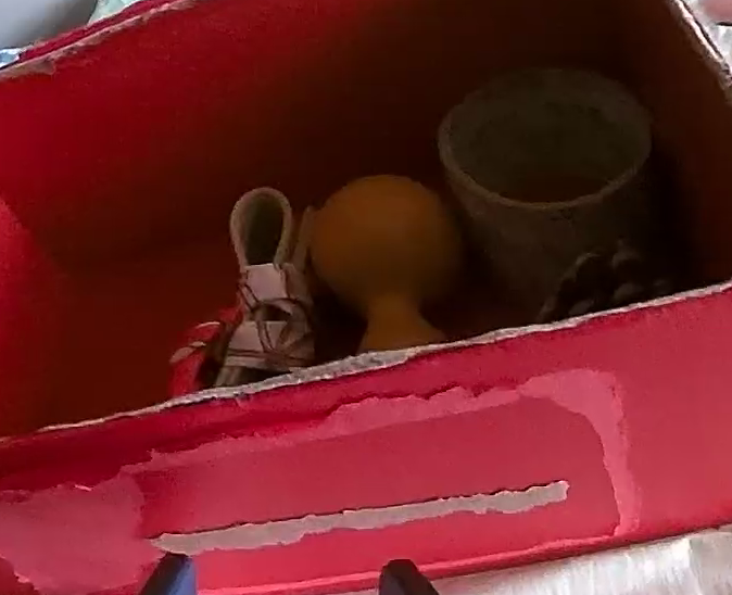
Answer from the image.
Input: Where in the image do you see the grey pot, and how far from the camera (in inches)? Return JSON.
Output: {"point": [552, 172], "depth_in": 13.3}
Input: Tell me the distance between the spot at pixel 716,294 and the spot at pixel 116,256. (in inches) Return JSON.
Output: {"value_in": 12.1}
Input: Tell me if the spot at pixel 287,98 is beyond 6.2 in from the camera. Return JSON.
Output: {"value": true}
Input: Distance from the spot at pixel 504,573 to the small shoe at 269,313 (inches)? Return JSON.
Output: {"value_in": 4.8}
Input: Range to the red cardboard box at 378,465 (inches)? Return JSON.
Output: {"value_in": 7.4}
